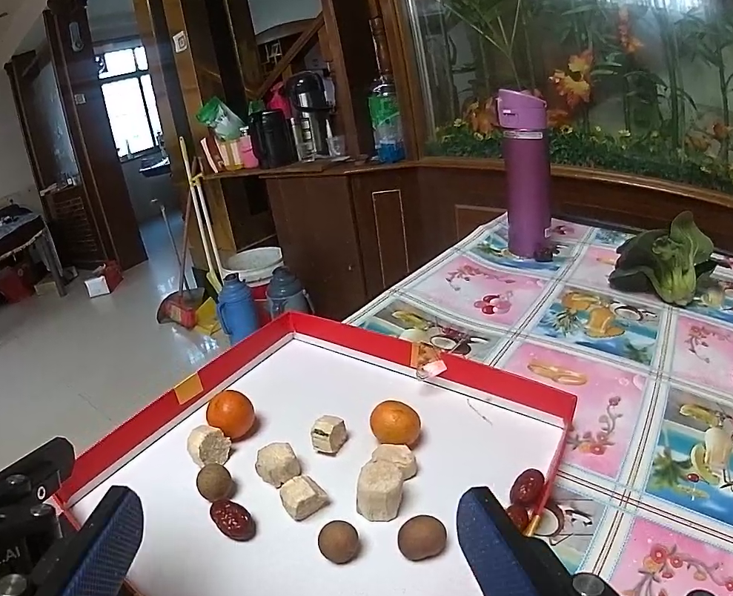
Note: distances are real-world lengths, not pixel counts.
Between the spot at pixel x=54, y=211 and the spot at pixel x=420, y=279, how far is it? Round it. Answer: About 433 cm.
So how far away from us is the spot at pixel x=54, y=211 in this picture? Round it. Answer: It's about 355 cm away.
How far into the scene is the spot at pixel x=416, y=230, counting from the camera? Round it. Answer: Roughly 163 cm.
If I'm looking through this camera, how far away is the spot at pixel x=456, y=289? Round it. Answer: The depth is 50 cm.
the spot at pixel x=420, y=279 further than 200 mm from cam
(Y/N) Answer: Y
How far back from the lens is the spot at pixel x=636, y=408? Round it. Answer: The depth is 30 cm.
